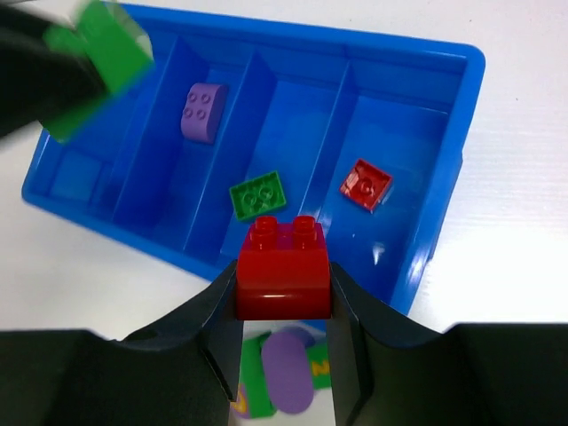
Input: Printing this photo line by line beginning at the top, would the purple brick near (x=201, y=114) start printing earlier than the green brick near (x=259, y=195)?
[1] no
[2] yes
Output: [2]
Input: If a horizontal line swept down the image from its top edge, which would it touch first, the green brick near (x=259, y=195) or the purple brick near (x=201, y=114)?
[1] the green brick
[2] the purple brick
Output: [2]
